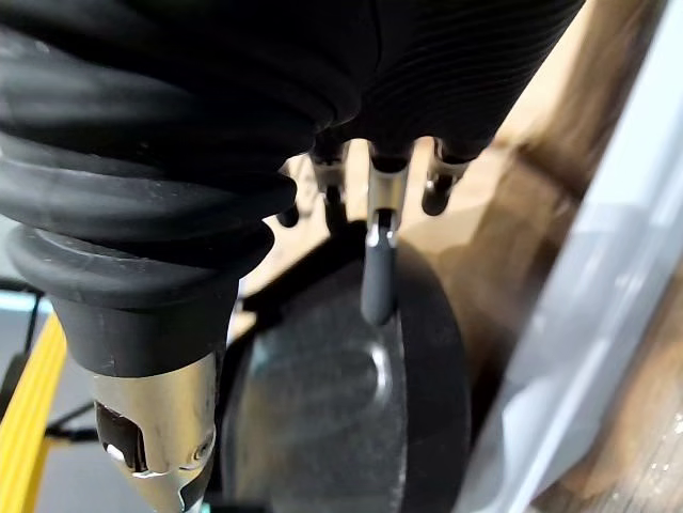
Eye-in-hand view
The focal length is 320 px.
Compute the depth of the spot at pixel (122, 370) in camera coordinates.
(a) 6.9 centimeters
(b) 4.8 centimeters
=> a
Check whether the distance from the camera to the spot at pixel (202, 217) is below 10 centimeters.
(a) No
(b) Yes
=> b
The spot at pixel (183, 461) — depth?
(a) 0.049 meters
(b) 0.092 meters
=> b
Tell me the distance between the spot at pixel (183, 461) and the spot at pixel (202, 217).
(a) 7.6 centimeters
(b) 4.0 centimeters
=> a
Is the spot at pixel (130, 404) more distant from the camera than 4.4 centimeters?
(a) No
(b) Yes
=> b
